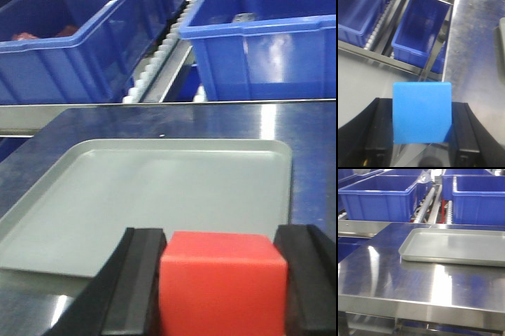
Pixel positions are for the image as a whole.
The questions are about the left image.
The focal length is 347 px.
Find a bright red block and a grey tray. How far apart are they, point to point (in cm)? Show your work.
Bright red block: pixel (222, 287), depth: about 8.6 cm
Grey tray: pixel (135, 204), depth: about 47.1 cm
Difference across the image: about 12.0 cm
Depth difference = 47.1 - 8.6 = 38.5 cm
Distance = sqrt(difference across the image^2 + depth difference^2) = sqrt(12.0^2 + 38.5^2) = 40.3 cm
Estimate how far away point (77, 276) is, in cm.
38.6
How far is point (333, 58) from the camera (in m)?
0.574
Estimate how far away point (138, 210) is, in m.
0.459
